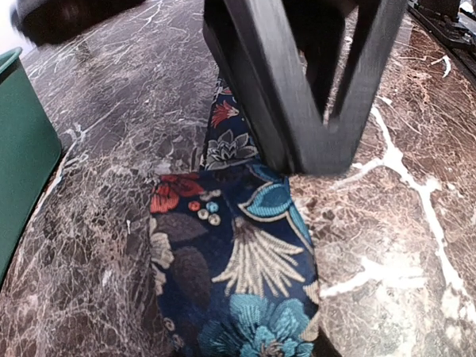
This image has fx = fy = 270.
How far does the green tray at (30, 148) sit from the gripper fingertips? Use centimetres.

It measures 16.3cm.

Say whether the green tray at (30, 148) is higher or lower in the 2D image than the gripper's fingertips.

The green tray at (30, 148) is higher in the 2D image.

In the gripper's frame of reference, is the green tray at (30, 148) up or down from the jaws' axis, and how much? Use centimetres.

You'd move 4.3cm up.

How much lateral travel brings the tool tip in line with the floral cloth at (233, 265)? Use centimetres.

0.5cm to the left, approximately.

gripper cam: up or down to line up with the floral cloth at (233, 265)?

Up, in its own frame.

